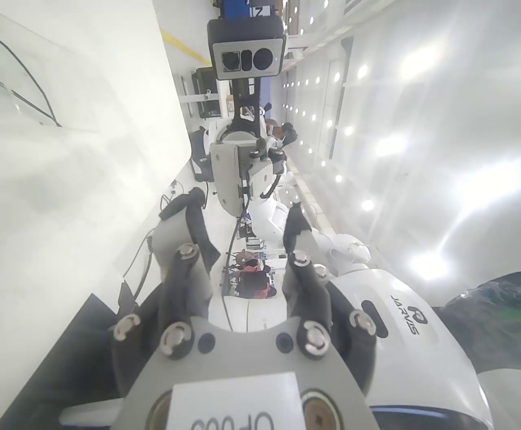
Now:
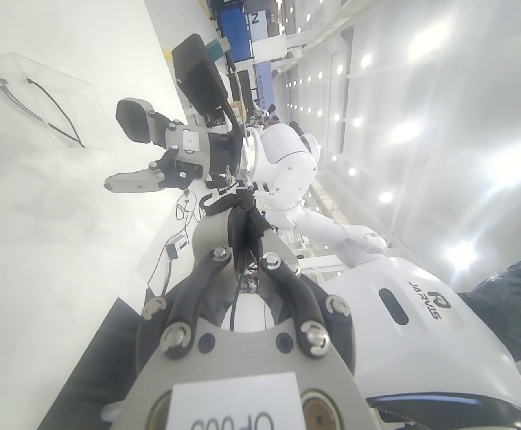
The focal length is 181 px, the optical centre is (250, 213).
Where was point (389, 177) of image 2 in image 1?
[372, 187]
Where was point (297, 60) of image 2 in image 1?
[297, 62]
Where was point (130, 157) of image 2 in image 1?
[115, 142]
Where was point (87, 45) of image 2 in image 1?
[72, 8]
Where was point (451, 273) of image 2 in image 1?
[420, 283]
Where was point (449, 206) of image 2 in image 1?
[423, 219]
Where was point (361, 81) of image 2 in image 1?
[355, 91]
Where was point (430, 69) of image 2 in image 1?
[420, 88]
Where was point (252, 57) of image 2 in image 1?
hidden
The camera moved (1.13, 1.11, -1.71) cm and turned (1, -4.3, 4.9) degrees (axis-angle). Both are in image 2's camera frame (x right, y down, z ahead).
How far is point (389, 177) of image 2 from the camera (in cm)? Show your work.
Same point in image 1: (372, 187)
Lens distortion: small
Corrected for the turn = (372, 187) rotated by (-1, 4.3, -4.9) degrees = (390, 177)
Shift in x = 390 - 389 = 1 px, too small to triangulate
Estimated depth ~ 416.4 cm
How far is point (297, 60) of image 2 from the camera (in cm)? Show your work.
Same point in image 1: (297, 62)
Lens distortion: small
Corrected for the turn = (297, 62) rotated by (-1, 4.3, -4.9) degrees = (298, 60)
Shift in x = 298 - 297 = 1 px, too small to triangulate
Estimated depth ~ 611.4 cm
